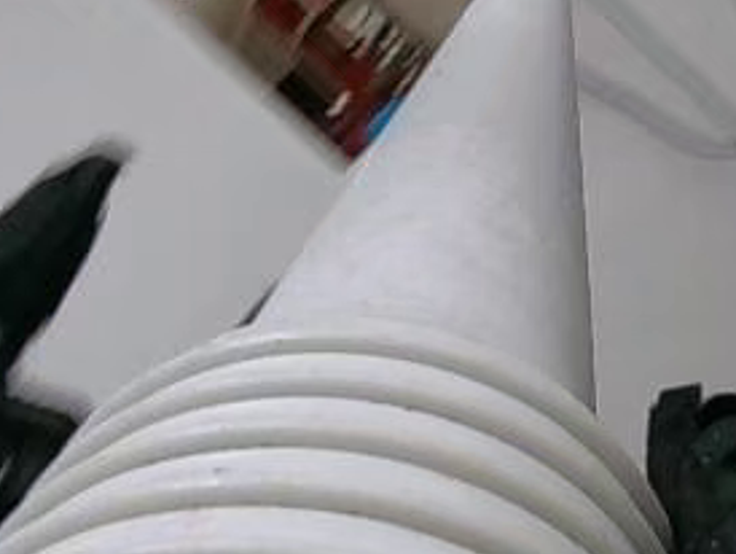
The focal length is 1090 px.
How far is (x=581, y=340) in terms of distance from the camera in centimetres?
11.1

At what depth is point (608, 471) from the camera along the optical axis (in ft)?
0.227

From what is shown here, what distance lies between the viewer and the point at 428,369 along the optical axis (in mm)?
68

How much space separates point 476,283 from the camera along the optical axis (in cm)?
9.7

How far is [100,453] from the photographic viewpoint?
71mm

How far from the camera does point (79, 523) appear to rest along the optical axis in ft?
0.213

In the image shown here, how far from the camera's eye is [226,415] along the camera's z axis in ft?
0.216

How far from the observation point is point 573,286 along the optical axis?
0.120 m

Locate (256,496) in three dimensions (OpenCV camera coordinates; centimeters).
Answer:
(-0.6, 1.2, 6.0)

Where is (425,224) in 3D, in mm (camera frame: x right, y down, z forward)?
(6, -5, 107)

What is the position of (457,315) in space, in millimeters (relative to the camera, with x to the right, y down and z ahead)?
(7, 3, 88)

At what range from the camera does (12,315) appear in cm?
27.1
